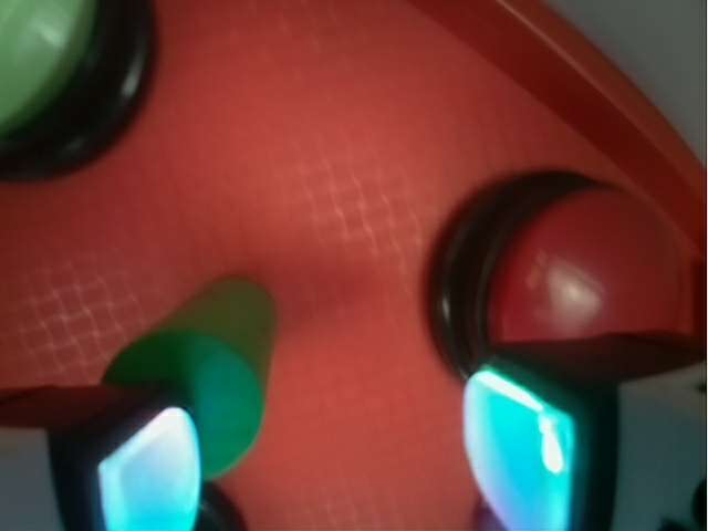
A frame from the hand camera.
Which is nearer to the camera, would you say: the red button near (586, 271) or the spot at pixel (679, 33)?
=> The red button near (586, 271) is the nearer one.
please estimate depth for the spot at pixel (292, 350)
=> It's 12.6 cm away.
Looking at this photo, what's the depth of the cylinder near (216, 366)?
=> Somewhere near 6.3 cm.
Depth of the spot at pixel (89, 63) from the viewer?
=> Its depth is about 8.7 cm.
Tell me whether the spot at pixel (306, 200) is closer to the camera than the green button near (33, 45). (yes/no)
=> no
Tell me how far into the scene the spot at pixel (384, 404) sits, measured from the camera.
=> The spot at pixel (384, 404) sits about 13.5 cm away.
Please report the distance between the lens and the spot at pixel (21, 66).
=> Depth: 7.4 cm.
